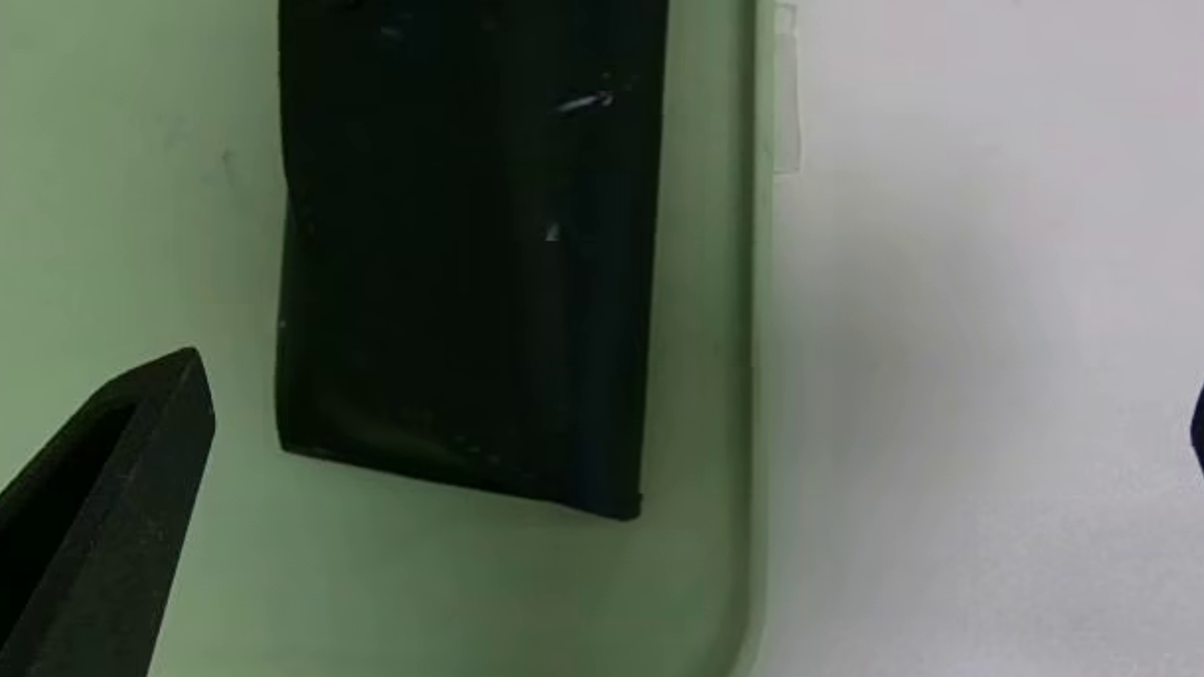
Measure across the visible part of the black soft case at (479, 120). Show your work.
Physical size: about 6.6 cm
Opposite edges: (281, 112), (662, 128)
Size in the image = sqrt((662 - 281)^2 + (128 - 112)^2) = 381 px
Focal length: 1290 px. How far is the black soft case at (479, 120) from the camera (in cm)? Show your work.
Distance from the camera = focal length * physical size / size in the image = 1290 * 6.6 / 381 = 22.3 cm
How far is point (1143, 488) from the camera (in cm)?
22.1
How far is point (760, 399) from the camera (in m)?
0.23
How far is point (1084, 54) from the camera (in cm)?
22.2
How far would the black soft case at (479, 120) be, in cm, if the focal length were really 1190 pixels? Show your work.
Distance from the camera = focal length * physical size / size in the image = 1190 * 6.6 / 381 = 20.6 cm
